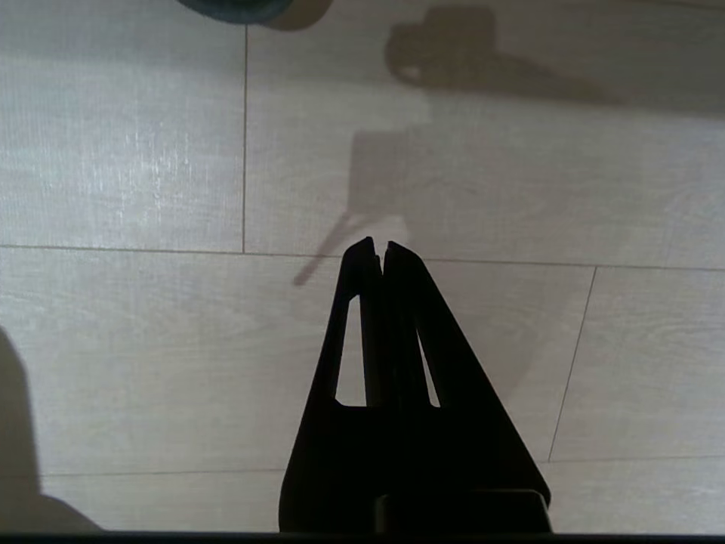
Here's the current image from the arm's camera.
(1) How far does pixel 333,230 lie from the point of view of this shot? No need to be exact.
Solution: 14 in
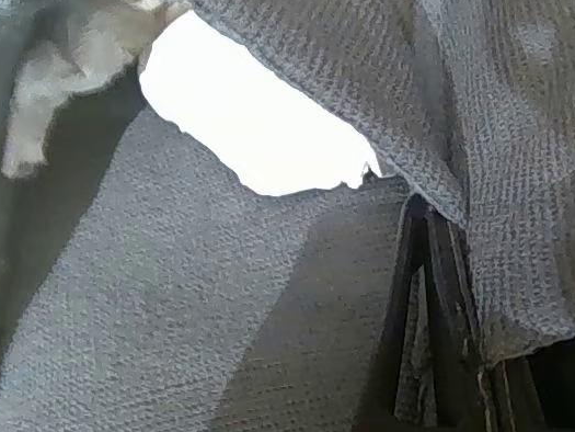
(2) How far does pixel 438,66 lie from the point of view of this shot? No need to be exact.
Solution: 5 in
